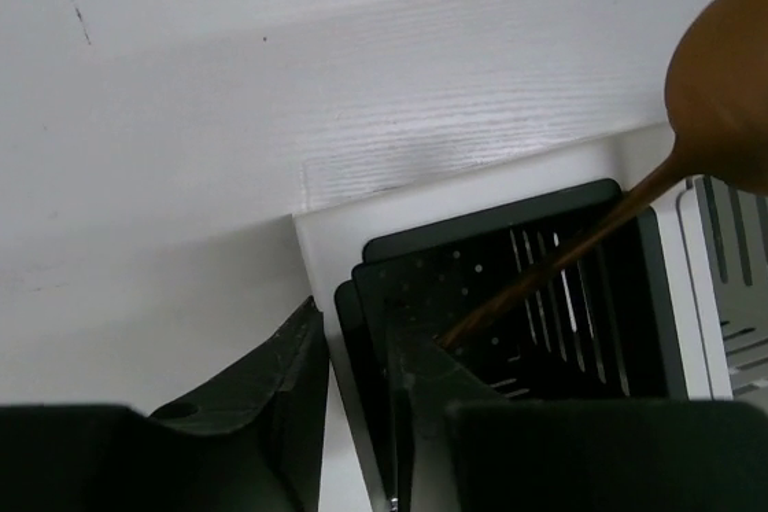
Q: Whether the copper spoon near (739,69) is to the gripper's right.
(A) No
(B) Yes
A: B
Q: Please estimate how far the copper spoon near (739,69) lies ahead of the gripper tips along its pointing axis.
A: 0.012 metres
